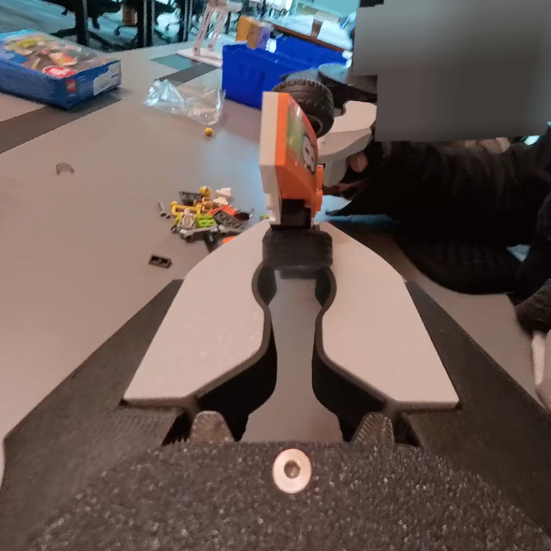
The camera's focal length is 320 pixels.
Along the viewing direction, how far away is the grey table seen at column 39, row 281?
Approx. 23.5 centimeters.

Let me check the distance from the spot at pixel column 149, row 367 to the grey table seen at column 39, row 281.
Approx. 21.2 centimeters.

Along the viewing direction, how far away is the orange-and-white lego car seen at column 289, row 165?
Approx. 7.0 centimeters.

